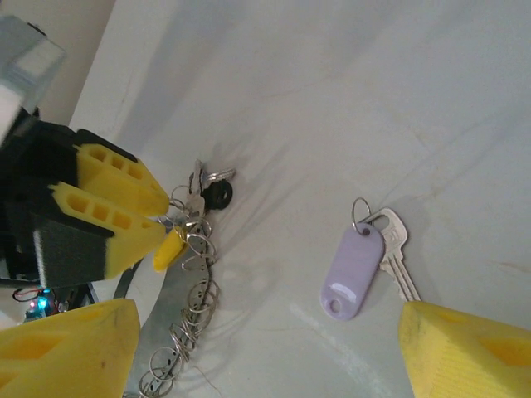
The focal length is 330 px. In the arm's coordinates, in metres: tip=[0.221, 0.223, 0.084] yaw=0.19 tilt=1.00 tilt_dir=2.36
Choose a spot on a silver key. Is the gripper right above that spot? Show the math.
Silver key: pixel (397, 253)
Going straight down, the gripper lands at: (374, 310)
Offset right in the image: about 0.013 m
Offset up in the image: about 0.025 m
Image right, in the arm's axes = (cos(yaw), sin(yaw)) = (cos(0.19), sin(0.19)) = (0.982, 0.189)
Image up, in the arm's axes = (-sin(yaw), cos(yaw)) = (-0.189, 0.982)
Move = offset right * image right + offset up * image up = 0.013 * (0.982, 0.189) + 0.025 * (-0.189, 0.982) = (0.008, 0.027) m
New position = tip + move = (0.221, 0.223) + (0.008, 0.027) = (0.229, 0.250) m
Length of the move = sqrt(0.008^2 + 0.027^2) = 0.028 m
Lined up (within 0.02 m)? 0.028 >= 0.02, so no
